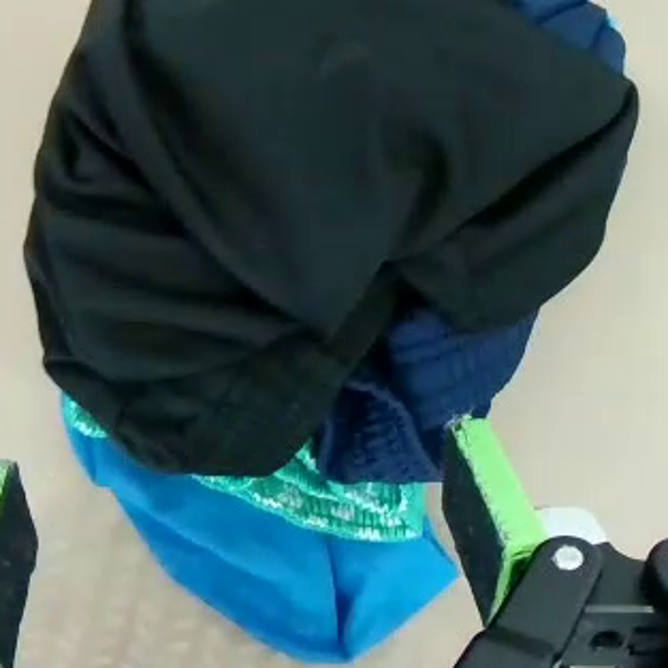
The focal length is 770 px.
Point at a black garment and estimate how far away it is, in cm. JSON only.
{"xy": [310, 135], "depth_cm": 22.3}
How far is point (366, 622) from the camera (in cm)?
33.2
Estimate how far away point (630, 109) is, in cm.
23.6
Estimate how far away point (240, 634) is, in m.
0.351
